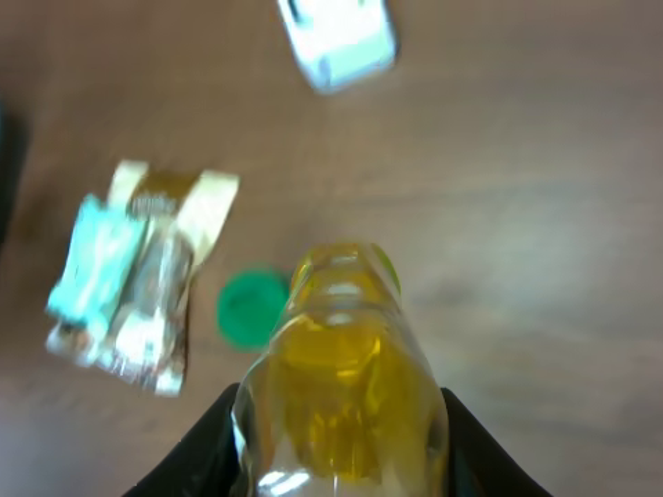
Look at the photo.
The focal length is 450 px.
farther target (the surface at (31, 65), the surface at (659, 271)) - the surface at (31, 65)
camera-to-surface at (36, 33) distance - 25.5 in
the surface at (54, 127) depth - 23.7 in
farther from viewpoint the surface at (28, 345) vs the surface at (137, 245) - the surface at (28, 345)
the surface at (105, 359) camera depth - 18.6 in
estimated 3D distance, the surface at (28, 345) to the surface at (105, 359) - 6.0 in
